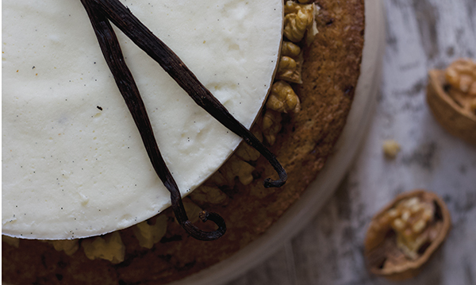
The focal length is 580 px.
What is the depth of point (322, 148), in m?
0.197
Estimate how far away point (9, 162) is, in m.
0.171
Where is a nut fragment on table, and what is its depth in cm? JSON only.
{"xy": [406, 234], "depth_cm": 22.9}
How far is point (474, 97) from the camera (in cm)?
22.8
